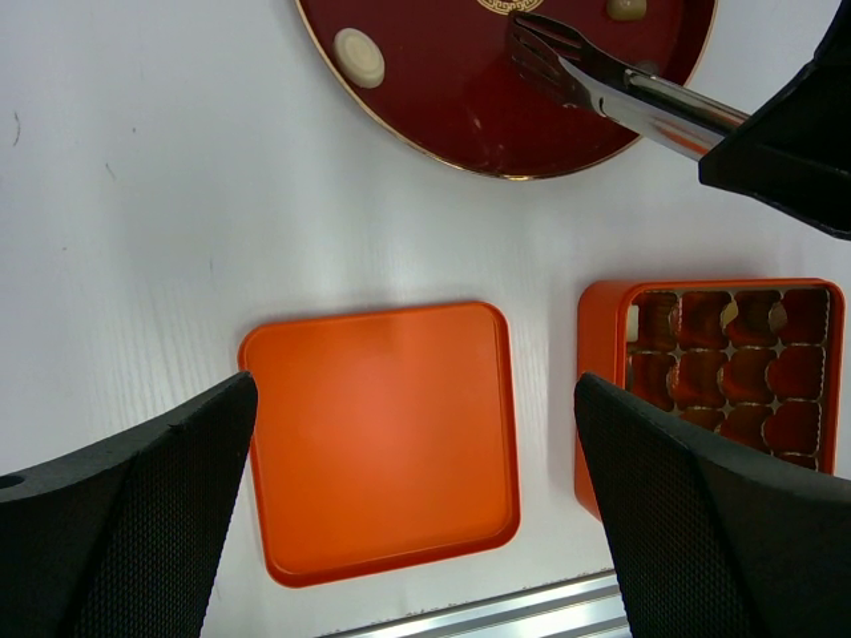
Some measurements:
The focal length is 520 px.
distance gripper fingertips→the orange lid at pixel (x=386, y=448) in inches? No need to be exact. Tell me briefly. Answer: The fingertips are 9 inches from the orange lid at pixel (x=386, y=448).
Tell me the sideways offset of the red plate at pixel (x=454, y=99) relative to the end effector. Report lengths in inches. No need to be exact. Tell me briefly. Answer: From here, 1 inch to the right.
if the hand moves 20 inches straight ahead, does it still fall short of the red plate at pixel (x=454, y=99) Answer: No
